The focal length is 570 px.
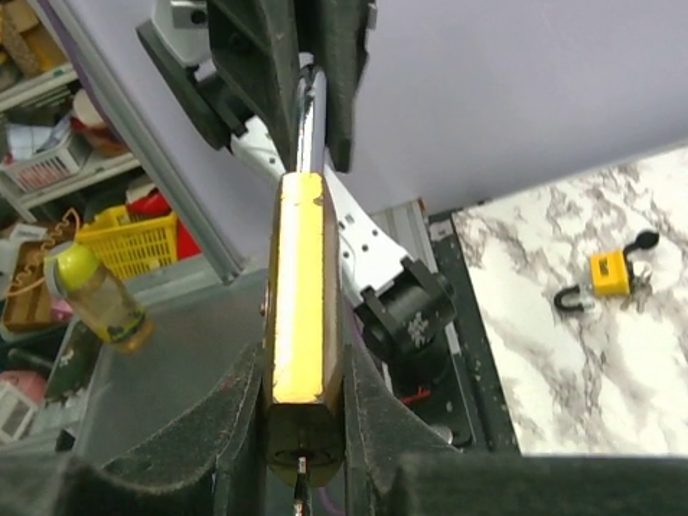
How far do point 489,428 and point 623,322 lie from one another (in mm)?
177

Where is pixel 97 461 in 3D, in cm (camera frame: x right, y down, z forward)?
(-30.2, 25.0, 67.3)

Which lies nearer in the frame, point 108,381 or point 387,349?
point 387,349

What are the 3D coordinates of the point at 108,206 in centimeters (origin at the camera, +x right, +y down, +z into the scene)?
(-99.5, -21.5, 238.3)

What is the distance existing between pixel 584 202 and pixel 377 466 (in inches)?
27.92

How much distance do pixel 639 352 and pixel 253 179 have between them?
19.98 inches

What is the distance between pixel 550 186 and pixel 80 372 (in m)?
0.699

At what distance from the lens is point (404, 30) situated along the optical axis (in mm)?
665

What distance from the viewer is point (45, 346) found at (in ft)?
6.255

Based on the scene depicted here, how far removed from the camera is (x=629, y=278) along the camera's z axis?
1.914 feet

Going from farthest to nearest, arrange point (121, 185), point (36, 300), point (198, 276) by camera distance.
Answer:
point (121, 185), point (36, 300), point (198, 276)

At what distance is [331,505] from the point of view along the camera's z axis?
531 millimetres

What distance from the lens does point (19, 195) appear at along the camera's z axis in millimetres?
2267

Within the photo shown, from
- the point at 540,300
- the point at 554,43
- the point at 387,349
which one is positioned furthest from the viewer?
the point at 554,43

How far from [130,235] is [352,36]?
1.770 meters

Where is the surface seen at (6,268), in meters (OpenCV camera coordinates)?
(-1.300, 0.042, 2.141)

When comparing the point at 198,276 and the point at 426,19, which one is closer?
the point at 426,19

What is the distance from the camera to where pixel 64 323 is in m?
1.895

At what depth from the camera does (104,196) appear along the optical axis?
2377 millimetres

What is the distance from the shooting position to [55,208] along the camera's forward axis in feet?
7.755

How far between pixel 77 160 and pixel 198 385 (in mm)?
1785

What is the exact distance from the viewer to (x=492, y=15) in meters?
0.657

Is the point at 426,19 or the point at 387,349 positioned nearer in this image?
the point at 387,349
